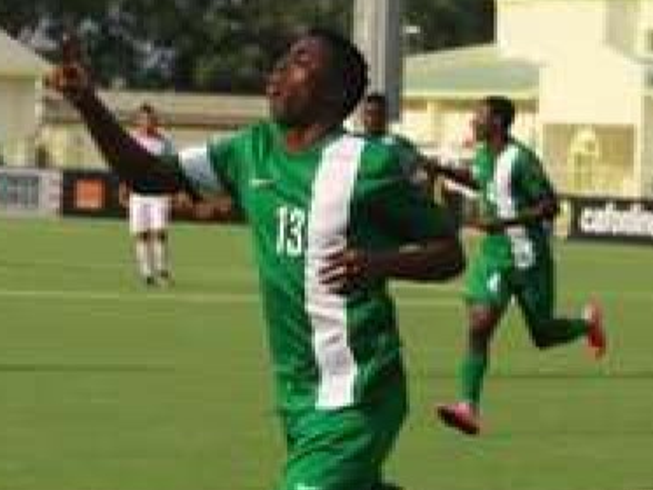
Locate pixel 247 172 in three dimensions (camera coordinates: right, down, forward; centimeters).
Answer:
(-23, -21, 933)

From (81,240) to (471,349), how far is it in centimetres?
3437

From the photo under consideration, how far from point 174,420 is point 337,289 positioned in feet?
36.8

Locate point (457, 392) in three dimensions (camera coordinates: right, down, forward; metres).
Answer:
(0.94, 1.06, 23.11)

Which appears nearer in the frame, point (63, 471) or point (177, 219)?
point (63, 471)

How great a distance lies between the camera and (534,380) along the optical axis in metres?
25.0

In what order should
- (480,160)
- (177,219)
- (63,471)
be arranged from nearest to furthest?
(63,471), (480,160), (177,219)

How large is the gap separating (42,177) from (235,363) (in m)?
42.8

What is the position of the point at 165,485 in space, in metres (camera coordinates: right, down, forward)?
(-0.81, 1.21, 16.16)

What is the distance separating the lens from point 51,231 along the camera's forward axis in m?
58.0

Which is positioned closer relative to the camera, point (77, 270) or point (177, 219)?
point (77, 270)

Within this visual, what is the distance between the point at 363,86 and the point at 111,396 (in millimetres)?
12863

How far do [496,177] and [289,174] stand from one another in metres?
10.6

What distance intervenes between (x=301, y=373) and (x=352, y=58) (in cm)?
91

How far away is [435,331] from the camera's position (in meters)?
31.0

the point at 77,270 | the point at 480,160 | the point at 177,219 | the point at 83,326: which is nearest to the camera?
the point at 480,160

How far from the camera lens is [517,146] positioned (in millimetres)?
19845

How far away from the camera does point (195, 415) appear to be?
20.6 m

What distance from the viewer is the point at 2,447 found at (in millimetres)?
17939

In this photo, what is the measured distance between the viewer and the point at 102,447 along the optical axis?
1814 centimetres

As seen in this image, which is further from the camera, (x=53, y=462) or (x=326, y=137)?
(x=53, y=462)

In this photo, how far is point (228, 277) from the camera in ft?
136

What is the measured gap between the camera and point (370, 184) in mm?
9143
